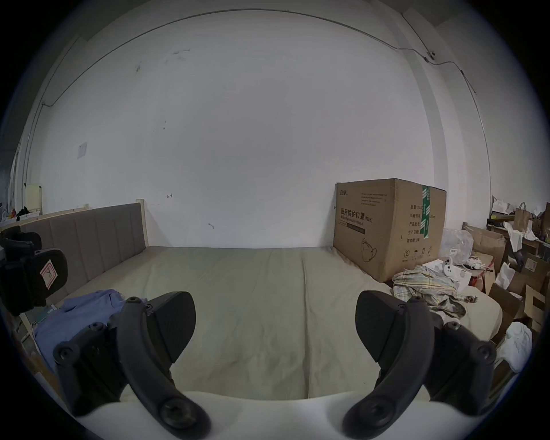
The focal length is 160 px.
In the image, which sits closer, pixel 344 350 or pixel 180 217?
pixel 344 350

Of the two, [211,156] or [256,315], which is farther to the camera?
[211,156]

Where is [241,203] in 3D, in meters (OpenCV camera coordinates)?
(-0.229, -0.116, 1.111)

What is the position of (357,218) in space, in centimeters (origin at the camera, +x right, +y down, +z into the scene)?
(49.5, -1.1, 90.1)

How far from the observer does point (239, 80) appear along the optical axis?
943 millimetres

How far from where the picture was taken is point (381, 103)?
1.027 metres

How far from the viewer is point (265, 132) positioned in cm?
104.4

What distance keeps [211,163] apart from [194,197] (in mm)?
266

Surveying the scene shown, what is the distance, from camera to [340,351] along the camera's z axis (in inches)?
12.26

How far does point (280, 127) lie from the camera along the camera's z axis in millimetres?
1046

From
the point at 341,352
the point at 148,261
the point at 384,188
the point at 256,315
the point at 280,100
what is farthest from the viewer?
the point at 280,100

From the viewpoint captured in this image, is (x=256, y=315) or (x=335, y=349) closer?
(x=335, y=349)

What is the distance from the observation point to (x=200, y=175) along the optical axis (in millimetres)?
1049

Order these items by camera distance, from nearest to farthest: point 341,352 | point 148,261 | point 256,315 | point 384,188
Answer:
point 341,352 < point 256,315 < point 384,188 < point 148,261

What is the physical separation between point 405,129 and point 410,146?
17.8 centimetres

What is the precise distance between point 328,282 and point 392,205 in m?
0.452

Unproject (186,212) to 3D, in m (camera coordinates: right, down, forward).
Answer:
(-0.643, -0.053, 1.079)

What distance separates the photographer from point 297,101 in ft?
3.336

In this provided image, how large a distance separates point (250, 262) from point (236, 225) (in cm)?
33.7

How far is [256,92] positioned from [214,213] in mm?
975

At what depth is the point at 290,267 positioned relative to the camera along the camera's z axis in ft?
2.773

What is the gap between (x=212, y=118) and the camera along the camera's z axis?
98.5cm

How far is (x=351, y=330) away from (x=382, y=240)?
18.25 inches
